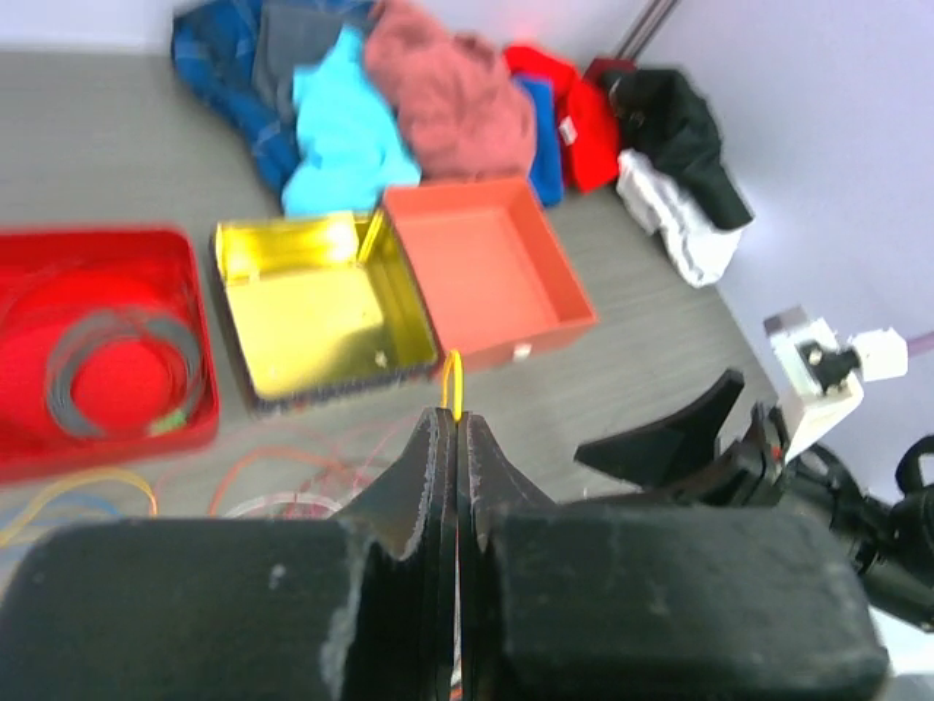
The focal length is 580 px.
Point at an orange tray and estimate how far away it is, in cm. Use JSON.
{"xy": [504, 295], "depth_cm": 65.6}
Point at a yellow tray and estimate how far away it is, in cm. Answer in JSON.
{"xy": [323, 295], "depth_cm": 56.7}
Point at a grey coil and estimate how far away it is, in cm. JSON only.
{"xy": [98, 329], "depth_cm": 47.1}
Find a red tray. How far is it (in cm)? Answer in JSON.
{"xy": [60, 273], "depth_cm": 48.0}
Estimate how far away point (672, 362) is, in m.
0.713
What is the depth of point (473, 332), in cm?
61.9
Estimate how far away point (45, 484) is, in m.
0.419
